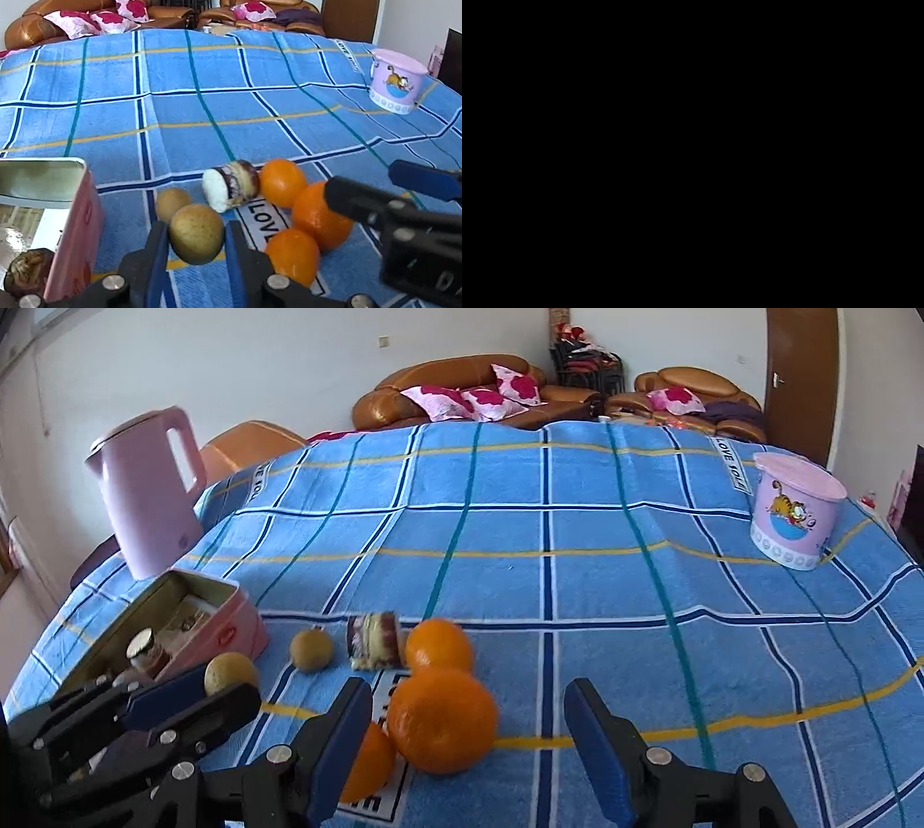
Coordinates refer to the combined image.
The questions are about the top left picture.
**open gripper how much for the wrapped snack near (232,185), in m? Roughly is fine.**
0.04 metres

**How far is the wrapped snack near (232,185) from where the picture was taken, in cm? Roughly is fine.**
19 centimetres

